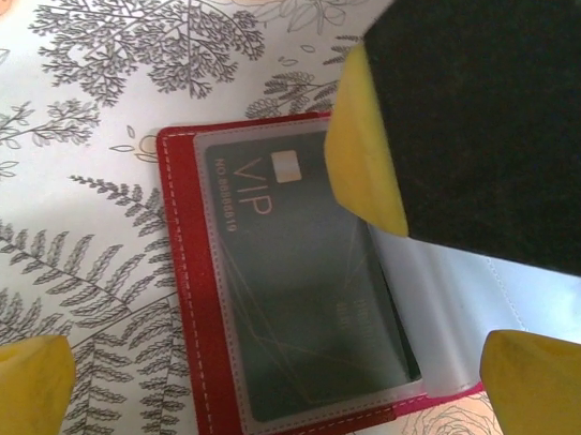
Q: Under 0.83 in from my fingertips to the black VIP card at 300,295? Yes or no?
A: No.
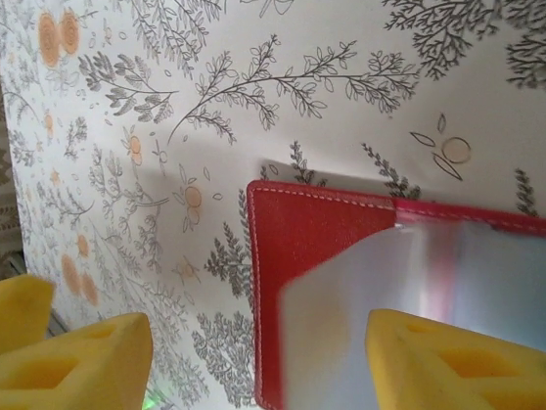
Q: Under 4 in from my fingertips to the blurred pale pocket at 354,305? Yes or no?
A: Yes.
